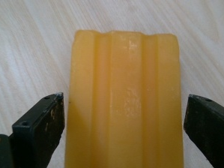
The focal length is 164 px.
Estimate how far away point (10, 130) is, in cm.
12.7
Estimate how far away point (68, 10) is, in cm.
14.3
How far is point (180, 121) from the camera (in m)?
0.09
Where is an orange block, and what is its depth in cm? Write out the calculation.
Location: (124, 109)
Edge pixels: (68, 105), (180, 105)
Apparent span = 180 - 68 = 112 px
Actual span ≈ 6.7 cm
Depth = focal length * actual span / apparent span = 164 * 6.7 / 112 = 9.8 cm
